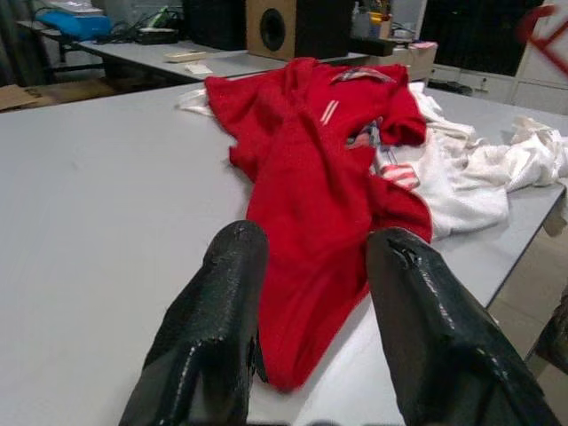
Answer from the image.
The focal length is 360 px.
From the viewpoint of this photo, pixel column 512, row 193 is 39.6 cm away.
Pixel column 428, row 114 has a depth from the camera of 51.8 cm.
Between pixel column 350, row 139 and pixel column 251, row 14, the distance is 84.6 cm.
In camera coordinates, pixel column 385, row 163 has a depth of 39.2 cm.
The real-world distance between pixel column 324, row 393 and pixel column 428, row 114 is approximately 44.0 cm.
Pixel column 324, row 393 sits 19.3 cm from the camera.
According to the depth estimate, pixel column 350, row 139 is 40.4 cm from the camera.
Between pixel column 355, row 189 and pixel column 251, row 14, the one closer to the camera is pixel column 355, row 189.
